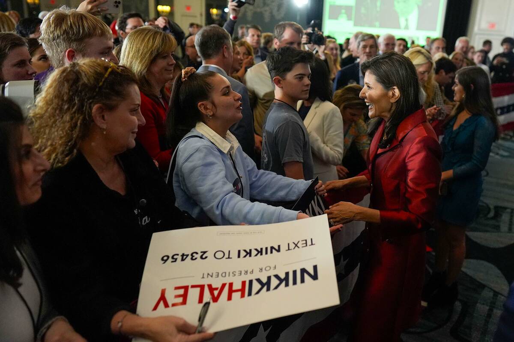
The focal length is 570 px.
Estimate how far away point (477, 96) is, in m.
3.32
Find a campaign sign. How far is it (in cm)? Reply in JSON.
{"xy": [240, 272], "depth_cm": 175.4}
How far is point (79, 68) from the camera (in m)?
1.84
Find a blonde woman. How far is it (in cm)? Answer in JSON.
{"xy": [151, 85], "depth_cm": 285.6}
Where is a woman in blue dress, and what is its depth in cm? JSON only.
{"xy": [461, 177], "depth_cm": 328.9}
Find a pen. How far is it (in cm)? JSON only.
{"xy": [202, 316], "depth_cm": 165.3}
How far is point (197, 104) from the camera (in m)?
2.34
